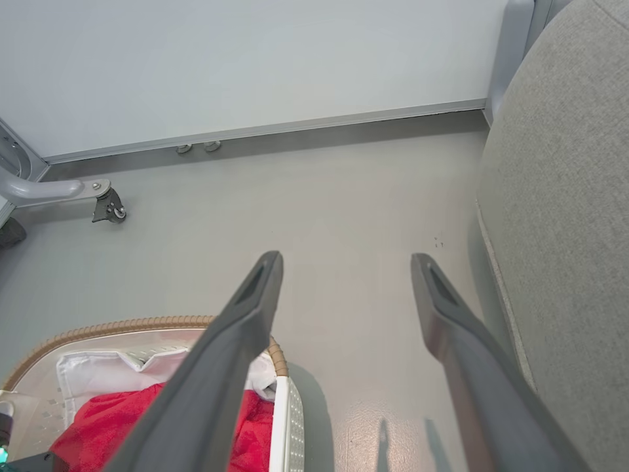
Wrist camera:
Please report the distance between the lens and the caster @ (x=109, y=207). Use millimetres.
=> Approx. 627 mm.
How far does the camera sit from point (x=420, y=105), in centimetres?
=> Approx. 56.1 cm.
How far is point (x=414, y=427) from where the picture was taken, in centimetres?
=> Approx. 34.9 cm.
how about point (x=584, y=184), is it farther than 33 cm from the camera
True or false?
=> False.
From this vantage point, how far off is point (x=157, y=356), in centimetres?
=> Approx. 35.8 cm.
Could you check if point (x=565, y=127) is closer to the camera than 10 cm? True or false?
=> False.
